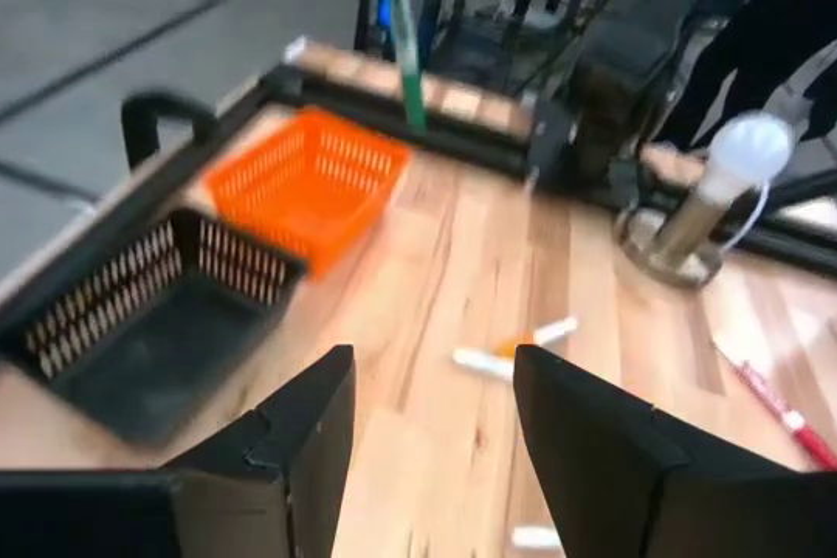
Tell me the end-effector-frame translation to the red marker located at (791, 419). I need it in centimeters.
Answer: right 29.5, down 17.3 and forward 22.8
